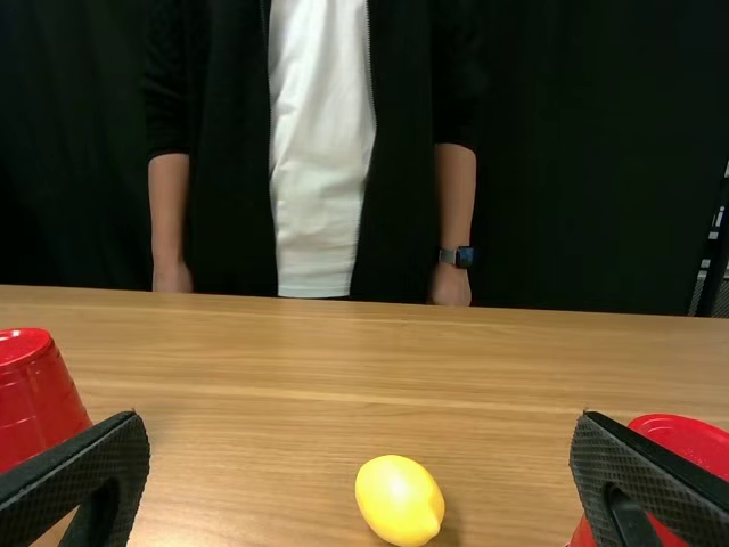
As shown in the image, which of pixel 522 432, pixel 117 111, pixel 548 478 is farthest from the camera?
pixel 117 111

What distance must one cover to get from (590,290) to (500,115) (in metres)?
0.354

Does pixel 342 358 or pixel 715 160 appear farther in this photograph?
pixel 715 160

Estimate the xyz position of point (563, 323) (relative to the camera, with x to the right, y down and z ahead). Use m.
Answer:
(0.275, 0.064, 0.588)

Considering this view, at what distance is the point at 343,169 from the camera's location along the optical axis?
645 millimetres

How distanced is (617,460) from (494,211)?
28.98 inches

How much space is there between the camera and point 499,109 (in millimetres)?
723

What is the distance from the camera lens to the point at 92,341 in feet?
1.775

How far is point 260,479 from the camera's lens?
34.0 centimetres

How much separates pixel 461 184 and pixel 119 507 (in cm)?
67.9

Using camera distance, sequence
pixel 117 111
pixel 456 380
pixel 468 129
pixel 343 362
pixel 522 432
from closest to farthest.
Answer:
pixel 522 432 → pixel 456 380 → pixel 343 362 → pixel 468 129 → pixel 117 111

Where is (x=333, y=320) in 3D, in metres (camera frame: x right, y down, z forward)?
(-0.032, 0.061, 0.596)

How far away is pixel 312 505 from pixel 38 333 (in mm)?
237

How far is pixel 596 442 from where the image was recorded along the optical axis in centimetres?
8.4

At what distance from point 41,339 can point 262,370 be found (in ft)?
0.708

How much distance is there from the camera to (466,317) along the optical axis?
60.3 cm

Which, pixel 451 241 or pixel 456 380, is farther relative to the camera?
pixel 451 241

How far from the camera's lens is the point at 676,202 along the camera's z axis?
0.737 meters

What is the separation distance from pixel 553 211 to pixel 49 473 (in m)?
0.805

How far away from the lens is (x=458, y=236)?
28.07 inches

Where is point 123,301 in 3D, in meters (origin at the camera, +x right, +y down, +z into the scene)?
(-0.347, 0.039, 0.654)

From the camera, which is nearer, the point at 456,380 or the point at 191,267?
the point at 456,380

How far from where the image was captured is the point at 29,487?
0.063 m
